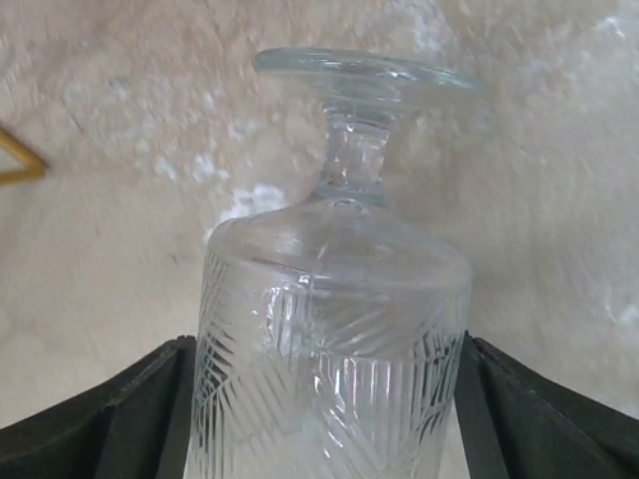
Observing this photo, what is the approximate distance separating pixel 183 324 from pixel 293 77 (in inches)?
3.78

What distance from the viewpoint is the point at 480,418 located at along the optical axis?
12.5 centimetres

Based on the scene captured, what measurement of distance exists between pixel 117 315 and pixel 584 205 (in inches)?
6.47

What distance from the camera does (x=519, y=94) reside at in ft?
0.506

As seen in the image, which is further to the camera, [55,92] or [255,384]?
[55,92]

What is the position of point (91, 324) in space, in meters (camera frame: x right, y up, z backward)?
(-0.087, -0.032, -0.213)

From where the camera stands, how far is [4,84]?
20.1cm

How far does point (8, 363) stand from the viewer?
230mm

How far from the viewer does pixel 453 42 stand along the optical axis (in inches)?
6.16

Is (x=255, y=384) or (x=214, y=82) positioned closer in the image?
(x=255, y=384)

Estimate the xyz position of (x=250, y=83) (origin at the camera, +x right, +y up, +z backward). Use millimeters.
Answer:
(-22, 49, -175)

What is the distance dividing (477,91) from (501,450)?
97 millimetres

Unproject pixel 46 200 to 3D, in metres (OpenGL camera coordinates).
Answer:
(-0.101, 0.014, -0.207)

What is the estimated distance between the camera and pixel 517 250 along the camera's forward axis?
0.163 meters

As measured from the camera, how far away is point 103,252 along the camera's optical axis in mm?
205

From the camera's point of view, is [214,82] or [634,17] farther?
[214,82]

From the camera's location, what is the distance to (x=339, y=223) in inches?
4.98

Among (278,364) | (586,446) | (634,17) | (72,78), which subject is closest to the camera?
(586,446)

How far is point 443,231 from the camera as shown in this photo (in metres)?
0.168

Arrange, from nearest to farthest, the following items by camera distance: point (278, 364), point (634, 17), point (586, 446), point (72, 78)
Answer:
point (586, 446) → point (278, 364) → point (634, 17) → point (72, 78)

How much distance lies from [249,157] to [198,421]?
0.086 meters

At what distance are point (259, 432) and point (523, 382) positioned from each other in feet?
0.188

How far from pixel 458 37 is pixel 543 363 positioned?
10.1cm
